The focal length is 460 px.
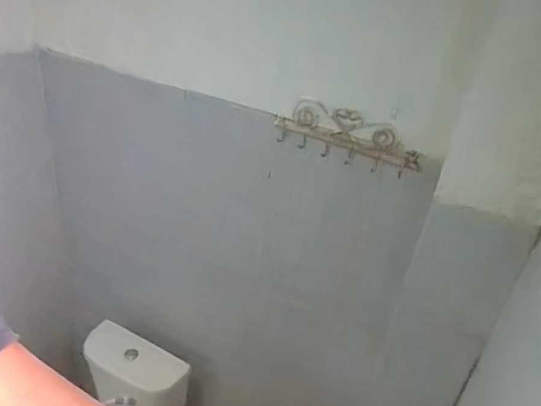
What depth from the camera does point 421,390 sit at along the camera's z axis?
122.6cm

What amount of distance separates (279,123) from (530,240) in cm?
64.1

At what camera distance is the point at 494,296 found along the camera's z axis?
1002mm

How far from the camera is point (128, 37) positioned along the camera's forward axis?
131.7 centimetres

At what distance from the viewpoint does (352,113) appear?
107.8 centimetres

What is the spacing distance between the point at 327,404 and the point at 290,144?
797 millimetres

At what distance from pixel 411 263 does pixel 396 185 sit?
191mm

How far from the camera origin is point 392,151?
3.583ft

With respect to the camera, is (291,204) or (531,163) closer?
(531,163)

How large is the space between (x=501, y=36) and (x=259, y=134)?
65.2 centimetres

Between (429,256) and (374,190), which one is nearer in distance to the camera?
(429,256)

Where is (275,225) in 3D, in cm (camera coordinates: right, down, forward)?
(1.4, 6.7, 134.3)

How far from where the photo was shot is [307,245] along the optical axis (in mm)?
1284

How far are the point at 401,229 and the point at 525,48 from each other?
0.497m

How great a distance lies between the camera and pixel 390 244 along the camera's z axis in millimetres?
1115

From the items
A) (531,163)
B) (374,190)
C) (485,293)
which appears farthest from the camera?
(374,190)

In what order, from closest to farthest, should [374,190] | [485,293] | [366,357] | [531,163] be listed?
[531,163] → [485,293] → [374,190] → [366,357]

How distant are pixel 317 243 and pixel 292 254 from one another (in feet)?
0.385

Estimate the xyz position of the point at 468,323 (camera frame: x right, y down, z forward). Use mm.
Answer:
(464, 281, 1070)

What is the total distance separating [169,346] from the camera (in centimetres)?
174.1

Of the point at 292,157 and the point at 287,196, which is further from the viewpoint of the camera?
the point at 287,196

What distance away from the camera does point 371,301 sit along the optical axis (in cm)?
119.5

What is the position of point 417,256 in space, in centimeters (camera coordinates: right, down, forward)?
(34.1, 12.3, 105.6)
